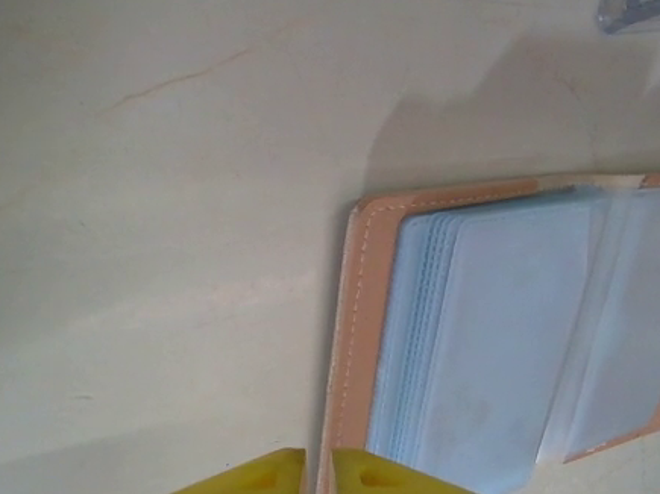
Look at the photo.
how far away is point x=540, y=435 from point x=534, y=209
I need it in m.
0.082 metres.
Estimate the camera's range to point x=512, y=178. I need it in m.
0.155 metres.
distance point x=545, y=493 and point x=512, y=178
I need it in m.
0.143 metres.
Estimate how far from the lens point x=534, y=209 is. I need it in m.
0.144 metres.
